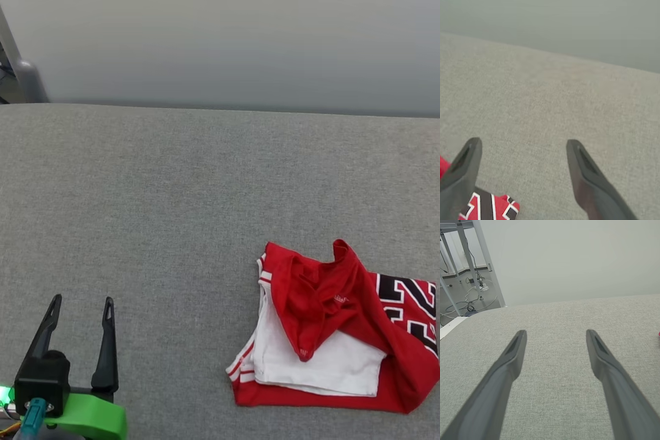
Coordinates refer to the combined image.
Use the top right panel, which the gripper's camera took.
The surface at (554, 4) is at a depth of 554mm.
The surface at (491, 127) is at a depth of 297mm.
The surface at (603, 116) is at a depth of 322mm.
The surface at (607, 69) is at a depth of 397mm.
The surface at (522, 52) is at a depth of 416mm.
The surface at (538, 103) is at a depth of 329mm.
